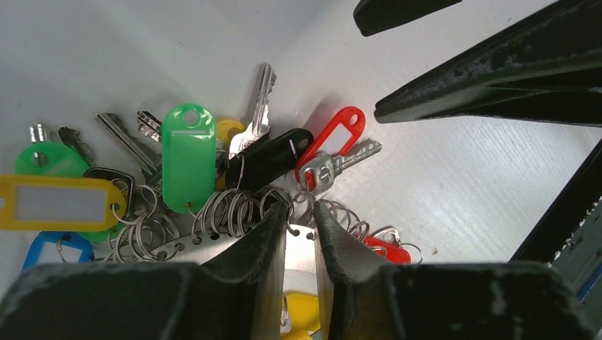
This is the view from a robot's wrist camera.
**Can you tell me whether the yellow tag near <49, 203> or the red-tagged key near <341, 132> is closer to the gripper's fingertips? Format: JSON**
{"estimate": "red-tagged key"}

**one word, left or right: which side of the yellow tag near <49, 203> is the green tag near <189, 123> on in the picture? Format: JSON**
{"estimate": "right"}

**Determine whether the yellow tag near <49, 203> is down or up from the green tag near <189, 123> in the image. Format: JSON**
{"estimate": "down"}

